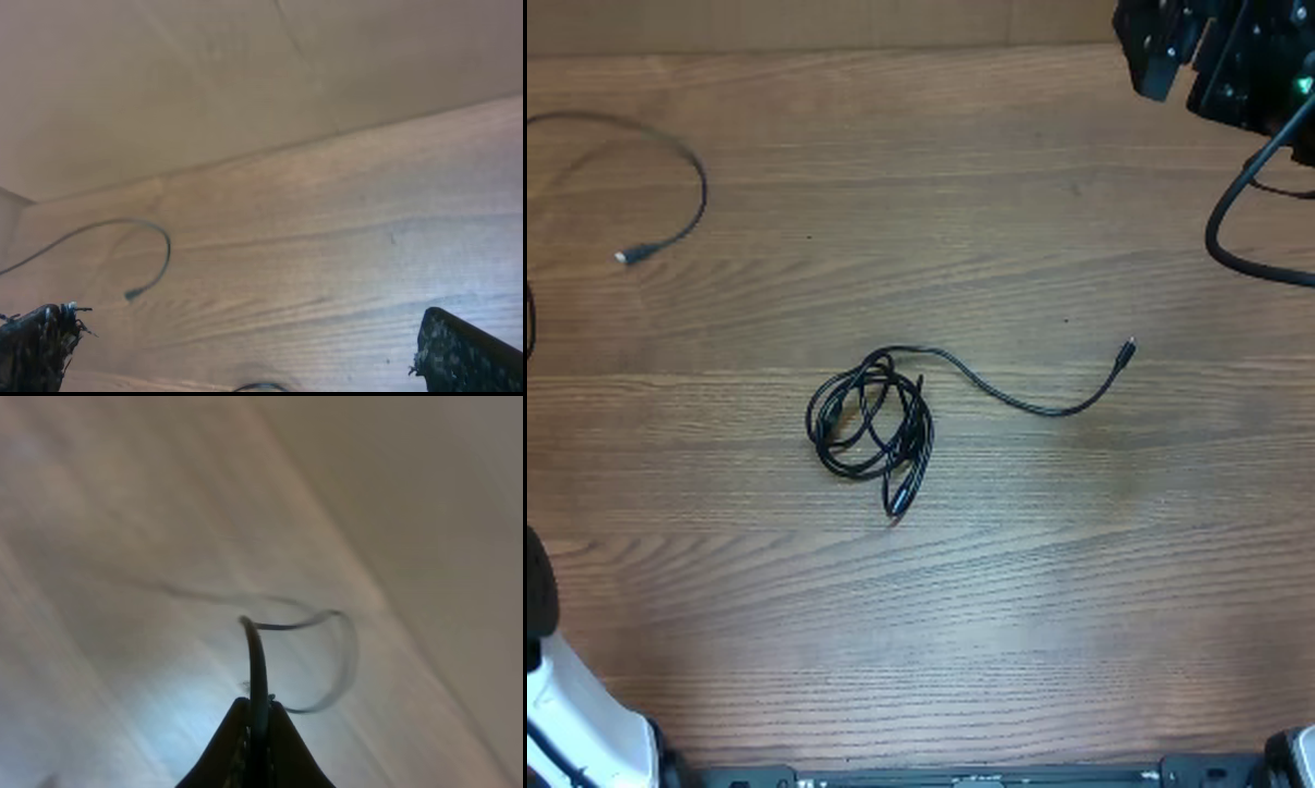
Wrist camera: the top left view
What's the distance from my viewpoint to the surface at [20, 65]?
A) 245.0 cm
B) 81.1 cm
C) 141.0 cm
D) 46.7 cm
Answer: D)
what is distance of the plain beige wall @ [121, 65] to the camera
A) 46.4 cm
B) 91.5 cm
Answer: A)
How far apart are the surface at [20, 65] and the plain beige wall @ [121, 65] in real space, point to point?
A) 14.3 cm
B) 5.6 cm
C) 9.0 cm
D) 3.5 cm
Answer: A)
Depth difference? the surface at [44, 144] vs. the surface at [356, 193].
A) 12.5 cm
B) 25.4 cm
Answer: A)
